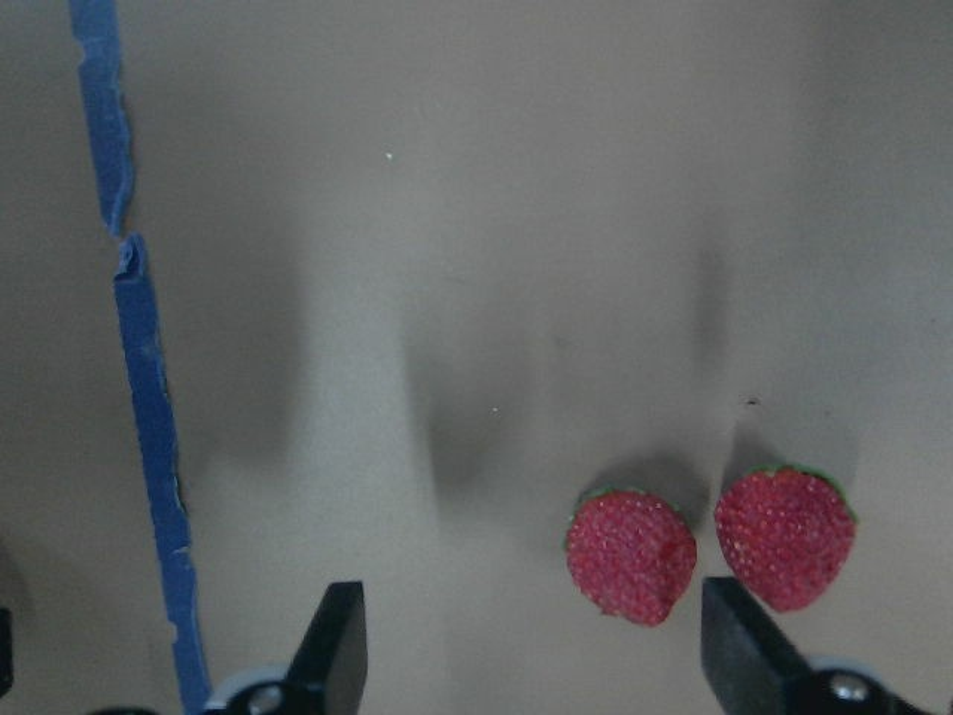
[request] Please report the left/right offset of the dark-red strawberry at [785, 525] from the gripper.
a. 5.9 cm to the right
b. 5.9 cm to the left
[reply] a
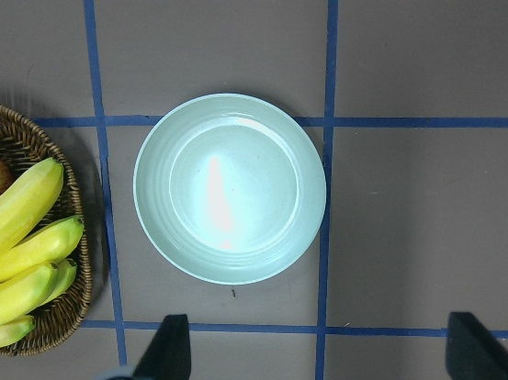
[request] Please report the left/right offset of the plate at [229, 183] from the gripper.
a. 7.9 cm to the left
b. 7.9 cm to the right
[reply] a
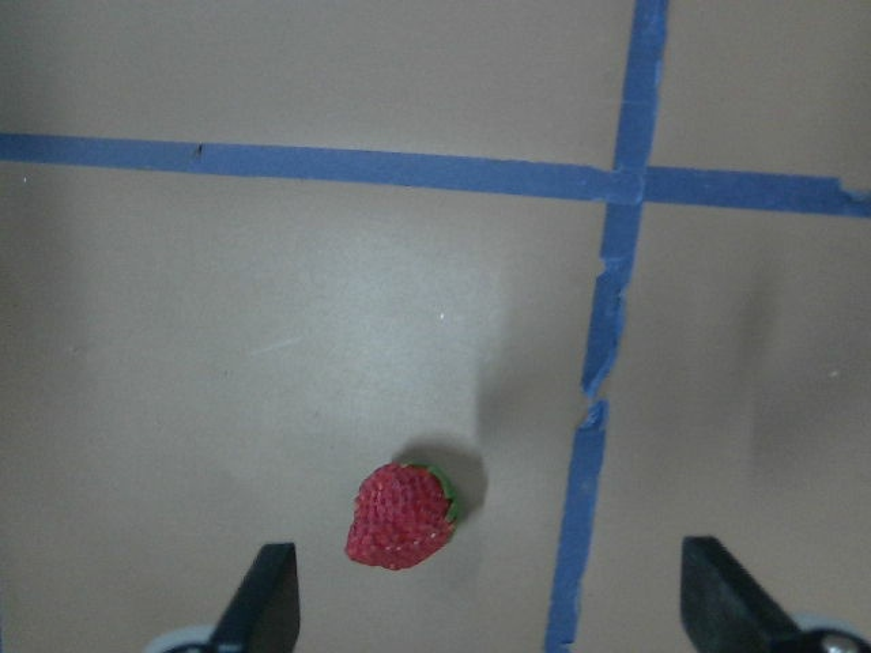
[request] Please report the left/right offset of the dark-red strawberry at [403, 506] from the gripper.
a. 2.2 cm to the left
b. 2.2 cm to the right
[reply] a
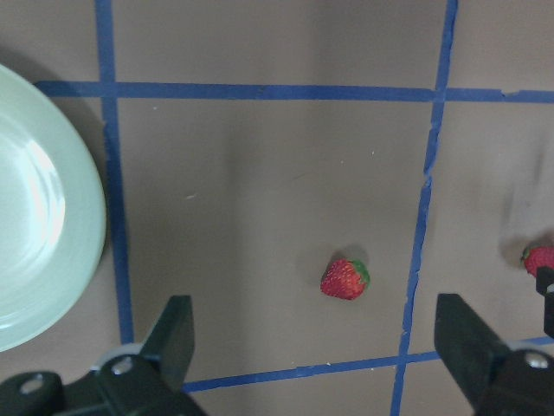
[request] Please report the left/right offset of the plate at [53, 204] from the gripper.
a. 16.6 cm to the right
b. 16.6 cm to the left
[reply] b
